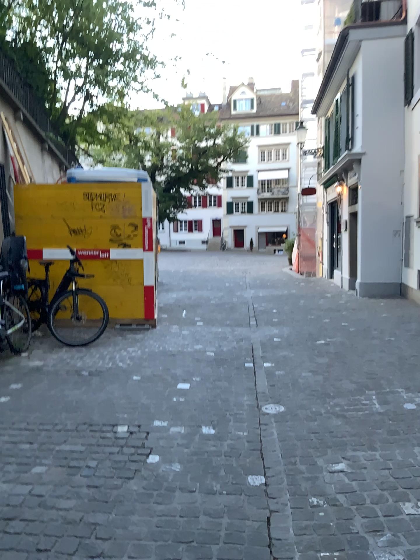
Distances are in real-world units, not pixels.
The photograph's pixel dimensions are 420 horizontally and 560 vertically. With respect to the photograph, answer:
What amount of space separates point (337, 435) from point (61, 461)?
1.67 m

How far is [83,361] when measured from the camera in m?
4.66

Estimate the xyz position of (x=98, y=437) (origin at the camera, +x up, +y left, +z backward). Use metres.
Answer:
(-1.04, 0.70, -2.95)

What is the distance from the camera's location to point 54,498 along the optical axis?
227 centimetres

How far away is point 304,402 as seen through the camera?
3.53 metres

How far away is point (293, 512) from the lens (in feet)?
7.18

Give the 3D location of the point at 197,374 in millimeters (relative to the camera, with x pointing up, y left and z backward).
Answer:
(-922, 112, -4277)

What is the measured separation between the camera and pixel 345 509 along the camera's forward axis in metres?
2.16

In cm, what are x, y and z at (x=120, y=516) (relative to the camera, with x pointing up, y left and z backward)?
(-112, 41, -215)

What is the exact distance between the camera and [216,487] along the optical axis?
239 centimetres

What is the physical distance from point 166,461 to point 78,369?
77.6 inches

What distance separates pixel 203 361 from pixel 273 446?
1915mm

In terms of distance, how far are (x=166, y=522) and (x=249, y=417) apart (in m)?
1.28

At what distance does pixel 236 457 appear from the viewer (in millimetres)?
2707

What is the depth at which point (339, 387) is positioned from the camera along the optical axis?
381 cm

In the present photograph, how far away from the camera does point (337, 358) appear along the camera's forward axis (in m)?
4.59
